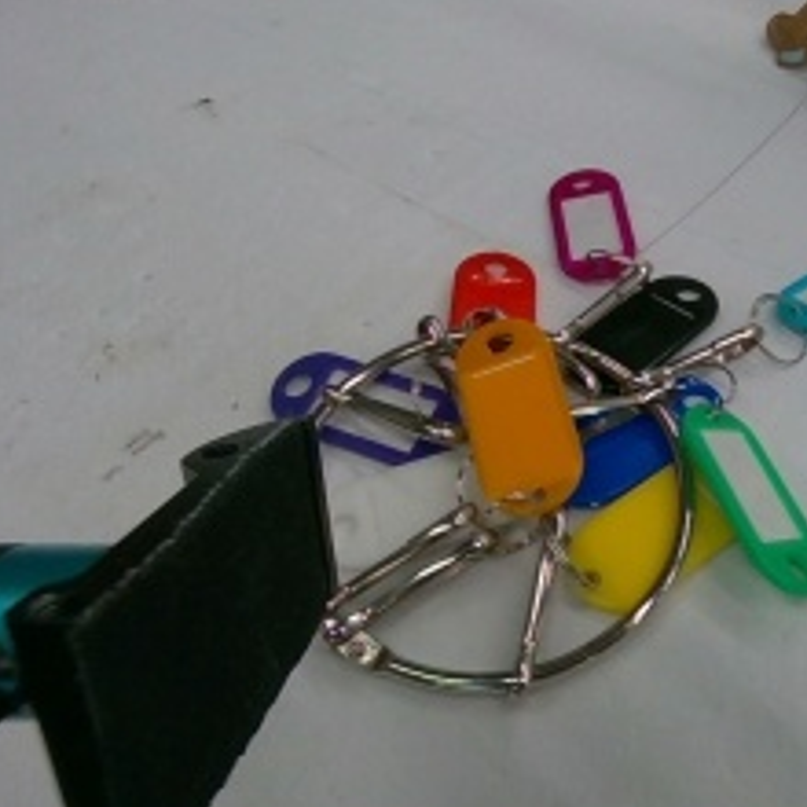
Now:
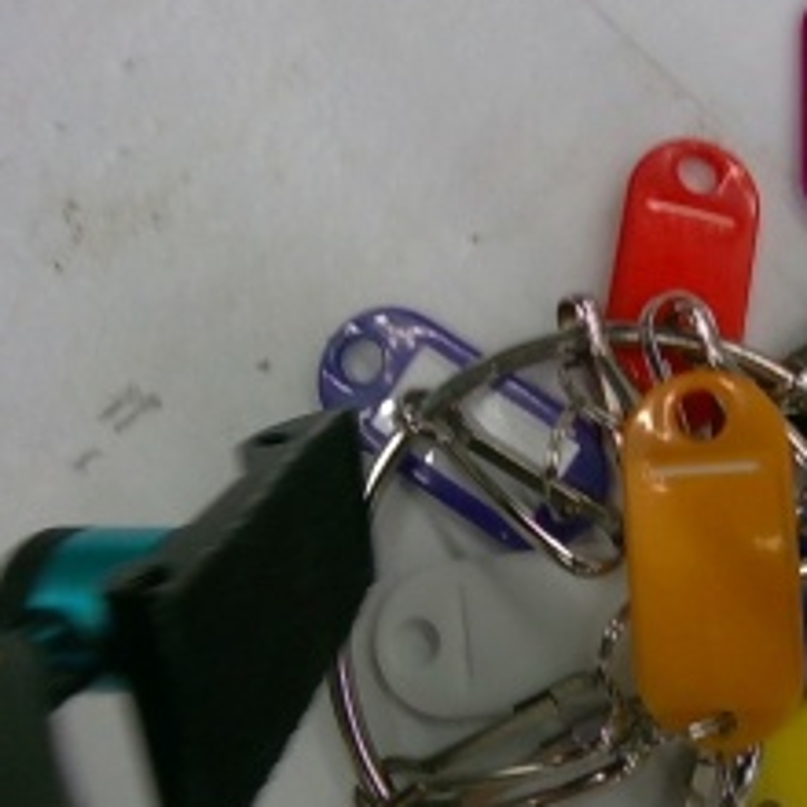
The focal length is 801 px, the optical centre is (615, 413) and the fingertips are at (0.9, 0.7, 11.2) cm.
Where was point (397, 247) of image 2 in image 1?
[319, 334]
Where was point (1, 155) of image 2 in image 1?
[64, 330]
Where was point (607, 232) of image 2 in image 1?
[445, 304]
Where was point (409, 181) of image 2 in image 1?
[323, 301]
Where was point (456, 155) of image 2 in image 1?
[352, 286]
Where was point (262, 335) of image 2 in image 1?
[233, 390]
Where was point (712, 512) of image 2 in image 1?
[511, 384]
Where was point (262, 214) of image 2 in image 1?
[231, 332]
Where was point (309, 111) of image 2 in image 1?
[259, 281]
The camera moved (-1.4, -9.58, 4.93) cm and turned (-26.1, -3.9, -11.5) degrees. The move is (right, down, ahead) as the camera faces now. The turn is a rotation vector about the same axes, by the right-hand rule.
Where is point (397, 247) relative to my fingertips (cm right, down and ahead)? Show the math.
Same point in image 1: (319, 334)
Lens distortion: small
Corrected for the turn = (319, 334) rotated by (26.1, 3.9, 11.5) degrees = (397, -140)
Shift in y = -140 - 247 = -387 px
Pixels from centre = -140 - 413 = -553 px
Depth = (focal length · move down - pixels from centre · move ahead) / shift = (801 · (-9.58) - (-553) · 4.93) / (-387) = (-7673.58 - (-2726.29)) / (-387) = -4947.29 / (-387) = 12.8 cm
Right of the camera = (x - centre x) · depth / focal length = (397 - 615) · 12.8 / 801 = -3.5 cm
Down from the camera = (y - centre y) · depth / focal length = (247 - 413) · 12.8 / 801 = -2.7 cm
Offset = (right, down, depth) - fingertips = (-3.5, -2.7, 12.8) - (0.9, 0.7, 11.2) = (-4.4, -3.4, 1.6) cm
Between the fingers? no
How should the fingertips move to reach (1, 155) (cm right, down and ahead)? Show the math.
Same point in image 1: (64, 330)
Lens distortion: small
Corrected for the turn = (64, 330) rotated by (26.1, 3.9, 11.5) degrees = (110, -202)
Shift in y = -202 - 155 = -357 px
Pixels from centre = -202 - 413 = -615 px
Depth = (focal length · move down - pixels from centre · move ahead) / shift = (801 · (-9.58) - (-615) · 4.93) / (-357) = (-7673.58 - (-3031.95)) / (-357) = -4641.63 / (-357) = 13.0 cm
Right of the camera = (x - centre x) · depth / focal length = (1 - 615) · 13.0 / 801 = -10.0 cm
Down from the camera = (y - centre y) · depth / focal length = (155 - 413) · 13.0 / 801 = -4.2 cm
Offset = (right, down, depth) - fingertips = (-10.0, -4.2, 13.0) - (0.9, 0.7, 11.2) = (-10.9, -4.9, 1.8) cm
Between the fingers? no
